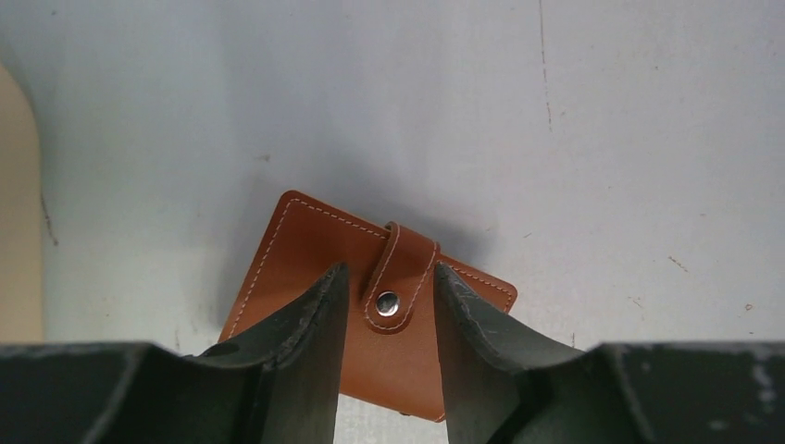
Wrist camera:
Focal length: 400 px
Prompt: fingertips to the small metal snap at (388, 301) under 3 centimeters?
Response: yes

